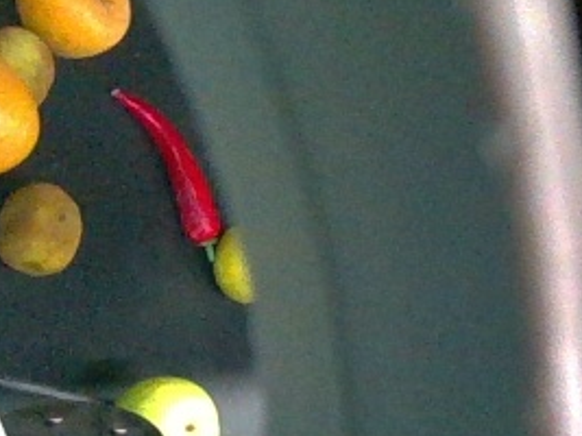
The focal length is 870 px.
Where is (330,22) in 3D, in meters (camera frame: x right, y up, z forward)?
(0.002, 0.010, 0.047)

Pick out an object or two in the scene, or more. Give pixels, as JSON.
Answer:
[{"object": "chilli", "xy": [173, 166]}]

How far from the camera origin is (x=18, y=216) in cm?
54.1

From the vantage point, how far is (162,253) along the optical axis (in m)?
0.651

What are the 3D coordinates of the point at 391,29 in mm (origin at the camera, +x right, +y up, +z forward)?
(5, 10, 45)

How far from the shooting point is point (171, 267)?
65.6cm

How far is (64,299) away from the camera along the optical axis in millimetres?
572

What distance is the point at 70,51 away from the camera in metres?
0.577

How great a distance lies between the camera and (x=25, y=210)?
0.542m

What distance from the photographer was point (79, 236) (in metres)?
0.571

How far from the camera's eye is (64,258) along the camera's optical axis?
1.818ft
